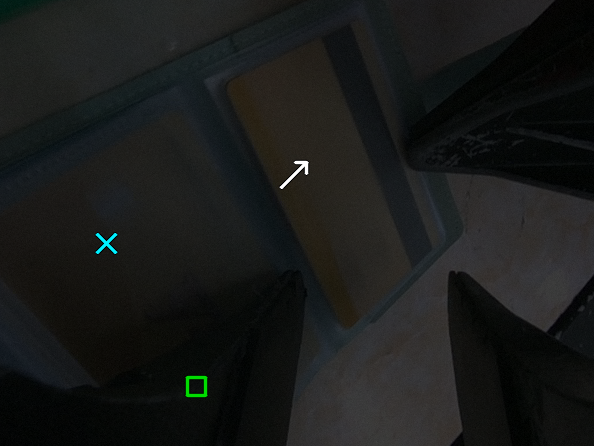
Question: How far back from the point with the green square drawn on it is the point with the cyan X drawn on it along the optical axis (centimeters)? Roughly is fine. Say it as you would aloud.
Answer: Six centimetres

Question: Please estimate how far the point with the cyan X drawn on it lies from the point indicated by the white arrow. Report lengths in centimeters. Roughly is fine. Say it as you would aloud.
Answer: Six centimetres

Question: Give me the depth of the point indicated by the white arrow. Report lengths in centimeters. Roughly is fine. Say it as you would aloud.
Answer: Sixteen centimetres

